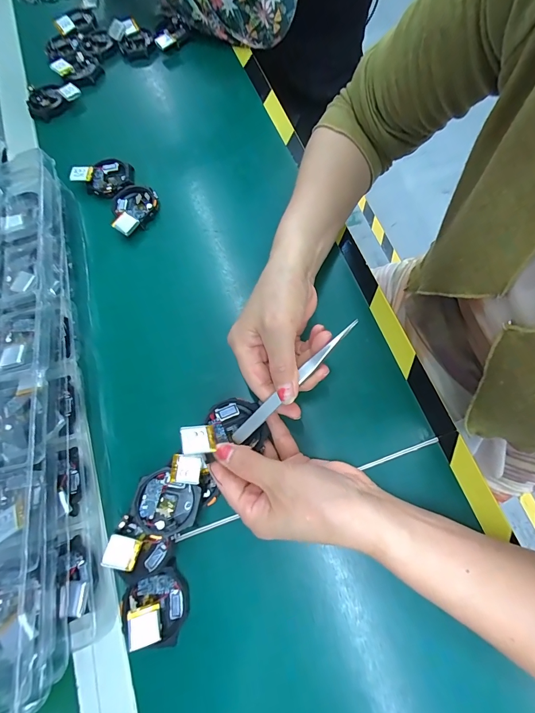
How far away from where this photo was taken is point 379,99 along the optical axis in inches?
10.67

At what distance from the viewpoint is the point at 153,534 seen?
23.8 centimetres

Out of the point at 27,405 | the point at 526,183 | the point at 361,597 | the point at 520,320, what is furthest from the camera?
the point at 27,405

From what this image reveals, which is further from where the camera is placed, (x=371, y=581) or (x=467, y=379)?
(x=467, y=379)

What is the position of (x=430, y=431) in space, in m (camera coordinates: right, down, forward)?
(0.136, 0.063, 0.271)

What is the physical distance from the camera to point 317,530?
0.646 ft

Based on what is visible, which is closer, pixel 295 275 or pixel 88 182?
pixel 295 275

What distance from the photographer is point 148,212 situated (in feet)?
1.179

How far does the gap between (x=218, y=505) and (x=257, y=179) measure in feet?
1.154

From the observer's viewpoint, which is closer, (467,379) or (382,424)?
(382,424)

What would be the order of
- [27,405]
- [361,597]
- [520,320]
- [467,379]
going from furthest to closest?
[467,379]
[27,405]
[361,597]
[520,320]

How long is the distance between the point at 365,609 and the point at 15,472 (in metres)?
0.291

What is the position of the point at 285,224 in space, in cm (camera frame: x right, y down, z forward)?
(1.5, -11.0, 26.9)

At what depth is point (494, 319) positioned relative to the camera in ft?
0.771

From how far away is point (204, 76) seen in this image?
43.9 centimetres

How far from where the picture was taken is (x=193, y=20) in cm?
43.7

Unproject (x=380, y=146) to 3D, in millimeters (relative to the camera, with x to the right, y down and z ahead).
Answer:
(107, -199, 307)

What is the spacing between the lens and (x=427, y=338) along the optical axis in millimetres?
386

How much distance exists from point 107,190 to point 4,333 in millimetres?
192

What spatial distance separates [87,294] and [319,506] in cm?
32.1

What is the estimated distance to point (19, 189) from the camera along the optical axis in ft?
1.096

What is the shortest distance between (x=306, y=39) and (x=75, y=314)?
55.7 cm

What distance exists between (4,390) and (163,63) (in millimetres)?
470
